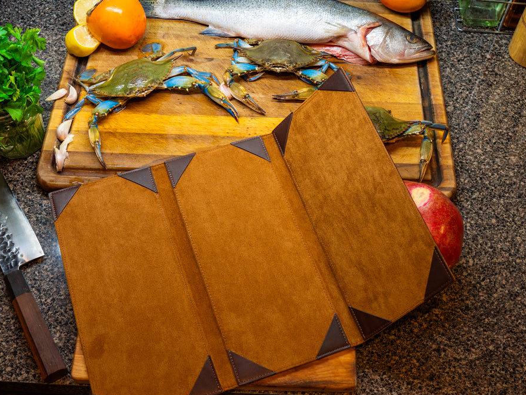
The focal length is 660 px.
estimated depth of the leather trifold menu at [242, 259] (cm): 80.7
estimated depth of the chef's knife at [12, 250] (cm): 86.3
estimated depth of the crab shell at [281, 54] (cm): 101.0
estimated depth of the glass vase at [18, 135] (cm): 92.4
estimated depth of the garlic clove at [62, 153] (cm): 93.4
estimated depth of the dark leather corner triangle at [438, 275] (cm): 74.2
